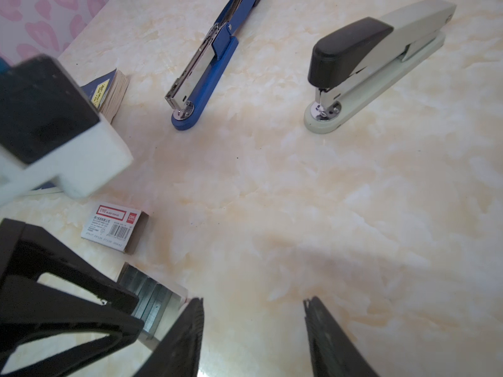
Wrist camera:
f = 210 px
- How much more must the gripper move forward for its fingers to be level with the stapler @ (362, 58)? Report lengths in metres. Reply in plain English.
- Roughly 0.124 m.
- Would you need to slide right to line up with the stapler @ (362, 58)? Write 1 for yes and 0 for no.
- 1
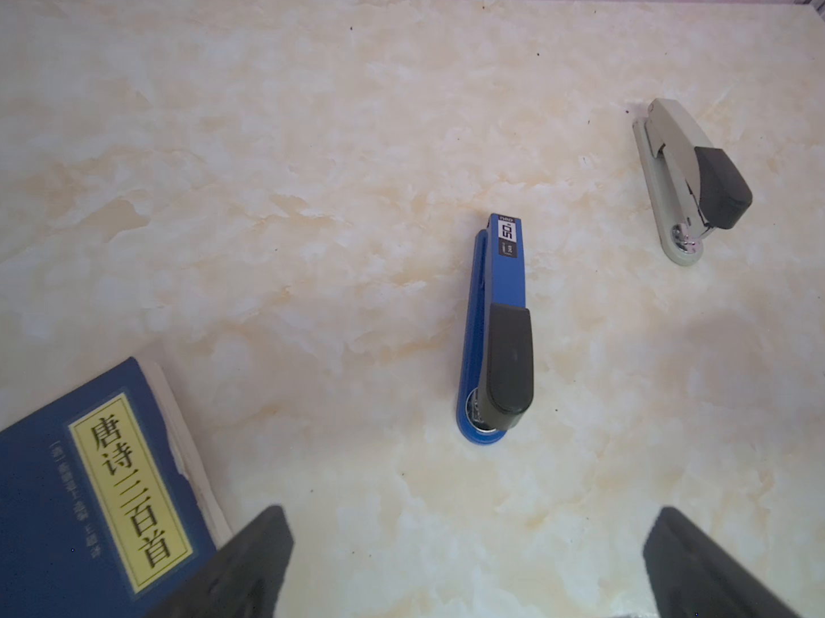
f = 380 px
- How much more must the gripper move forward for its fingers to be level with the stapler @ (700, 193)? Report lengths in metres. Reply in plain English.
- Roughly 0.250 m.
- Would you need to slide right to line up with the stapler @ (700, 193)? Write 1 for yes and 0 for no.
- 1
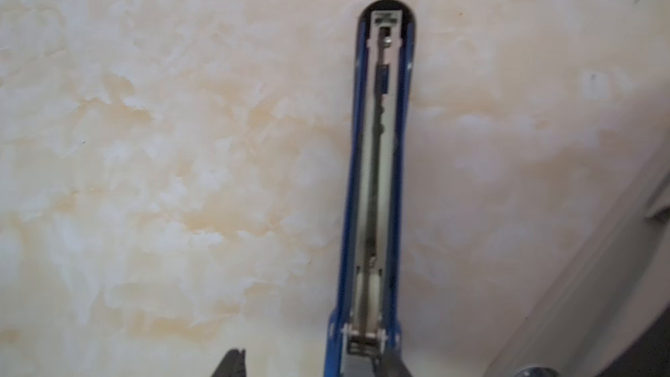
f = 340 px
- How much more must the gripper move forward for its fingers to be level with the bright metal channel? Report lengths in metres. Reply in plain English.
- Roughly 0.028 m.
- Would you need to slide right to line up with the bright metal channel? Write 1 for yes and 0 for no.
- 1
